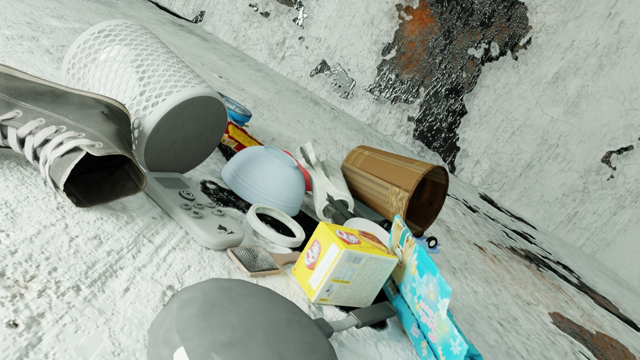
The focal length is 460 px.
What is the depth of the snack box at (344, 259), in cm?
59.2
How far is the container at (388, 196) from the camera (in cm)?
85.0
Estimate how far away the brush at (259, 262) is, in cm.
58.9
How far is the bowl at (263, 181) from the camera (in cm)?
78.0
